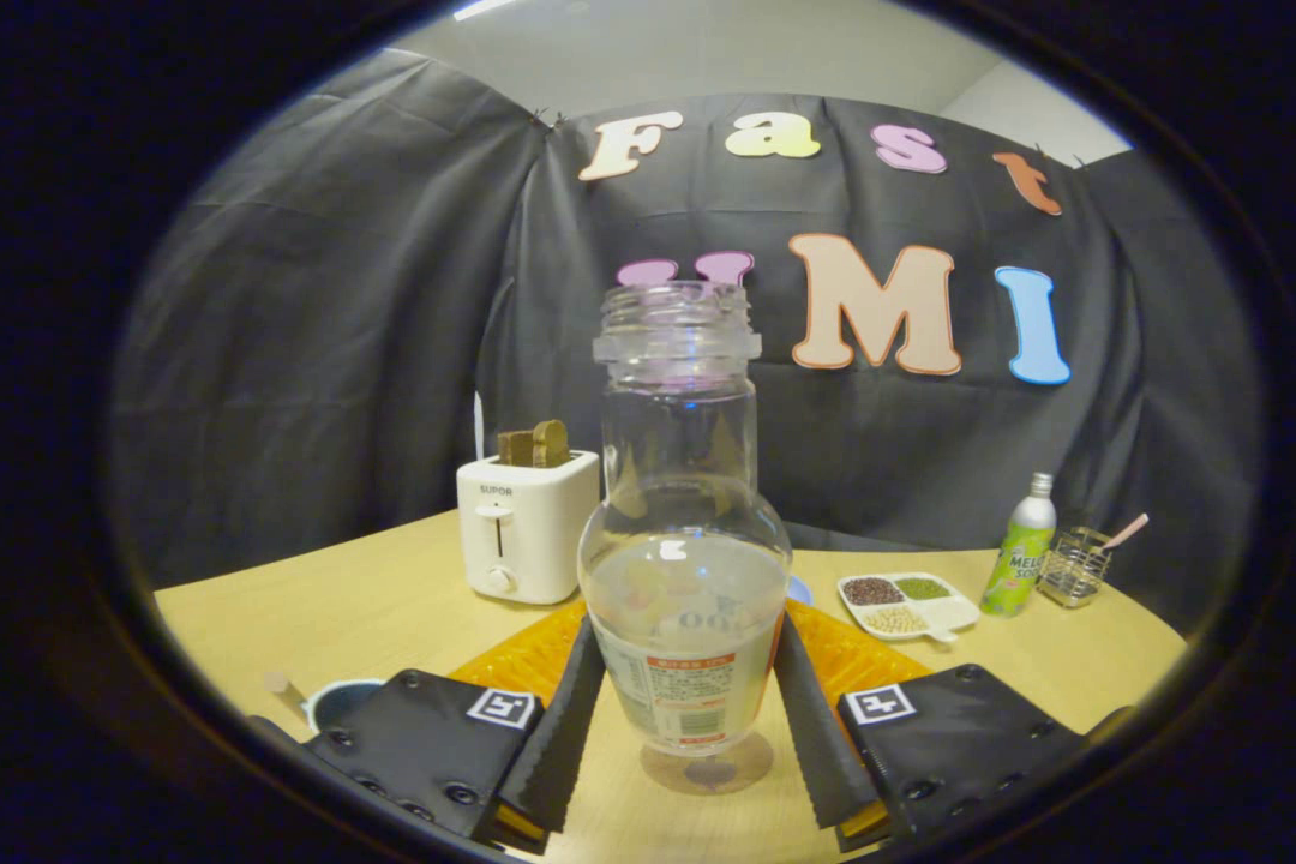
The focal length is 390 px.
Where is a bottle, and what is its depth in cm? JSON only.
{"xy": [683, 544], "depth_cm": 9.6}
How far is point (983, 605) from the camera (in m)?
0.343
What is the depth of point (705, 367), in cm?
9.0
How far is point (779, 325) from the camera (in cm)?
74.3
